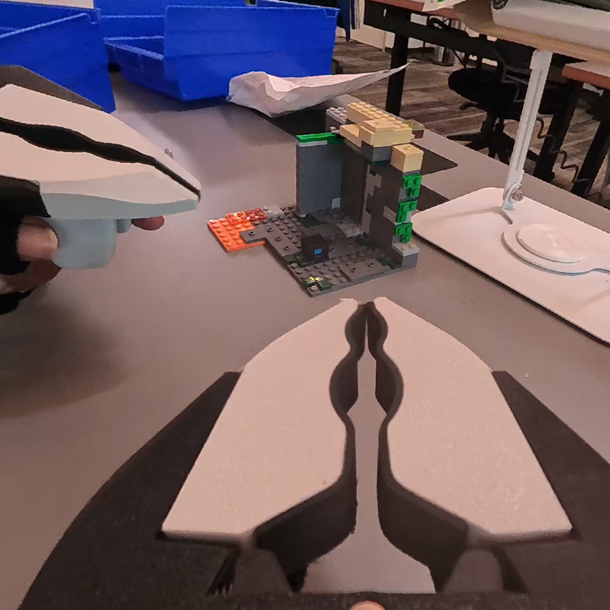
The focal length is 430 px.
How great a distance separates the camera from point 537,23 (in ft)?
0.936

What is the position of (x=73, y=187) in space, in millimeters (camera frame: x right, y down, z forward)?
(-84, -43, 182)

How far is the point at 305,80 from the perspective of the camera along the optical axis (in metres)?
0.592

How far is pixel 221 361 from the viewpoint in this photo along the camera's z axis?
0.262 m

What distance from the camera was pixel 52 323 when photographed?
289 mm

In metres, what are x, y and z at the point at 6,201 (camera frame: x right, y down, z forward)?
(-0.106, -0.037, 0.180)

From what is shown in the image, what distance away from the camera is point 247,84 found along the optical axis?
0.595 m

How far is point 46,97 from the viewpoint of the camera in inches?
8.44

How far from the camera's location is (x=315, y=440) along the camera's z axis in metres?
0.078

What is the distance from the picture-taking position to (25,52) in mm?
433

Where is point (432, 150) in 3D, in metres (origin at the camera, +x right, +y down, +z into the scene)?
(0.176, -0.200, 0.559)

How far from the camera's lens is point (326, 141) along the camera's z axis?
1.169 ft
